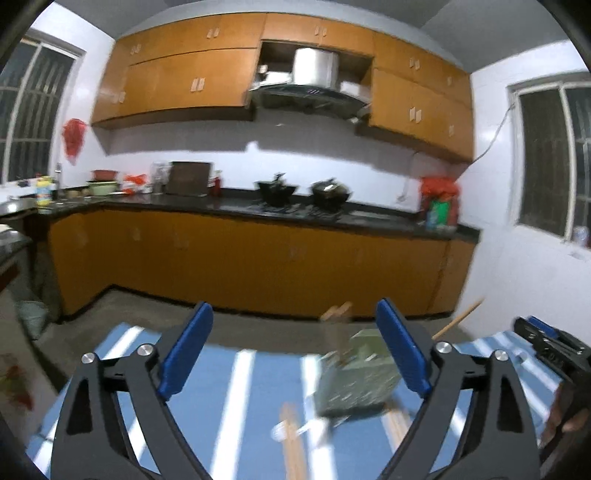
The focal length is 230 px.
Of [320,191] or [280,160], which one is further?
[280,160]

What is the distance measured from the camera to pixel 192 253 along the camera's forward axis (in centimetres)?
143.9

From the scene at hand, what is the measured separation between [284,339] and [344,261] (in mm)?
661

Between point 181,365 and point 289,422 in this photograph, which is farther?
point 289,422

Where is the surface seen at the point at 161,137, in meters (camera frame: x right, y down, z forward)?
(-1.264, -0.976, 1.745)

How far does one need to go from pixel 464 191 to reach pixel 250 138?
2.073 meters

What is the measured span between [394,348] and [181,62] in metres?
2.110

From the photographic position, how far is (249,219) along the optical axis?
1406mm

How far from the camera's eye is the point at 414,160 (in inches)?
75.24

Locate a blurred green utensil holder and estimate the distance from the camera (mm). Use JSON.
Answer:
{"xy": [354, 380], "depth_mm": 263}

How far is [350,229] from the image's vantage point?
4.774 ft

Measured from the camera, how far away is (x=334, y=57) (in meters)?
1.368

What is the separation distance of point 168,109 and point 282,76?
1.038 meters

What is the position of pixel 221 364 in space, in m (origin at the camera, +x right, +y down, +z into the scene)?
(-0.142, 0.241, 0.379)

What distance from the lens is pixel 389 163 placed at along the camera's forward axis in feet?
6.276

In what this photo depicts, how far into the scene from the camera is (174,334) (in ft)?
0.287

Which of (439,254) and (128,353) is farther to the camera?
(439,254)

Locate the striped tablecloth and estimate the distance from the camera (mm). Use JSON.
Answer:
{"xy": [240, 398], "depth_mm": 310}

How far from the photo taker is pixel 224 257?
1459 mm
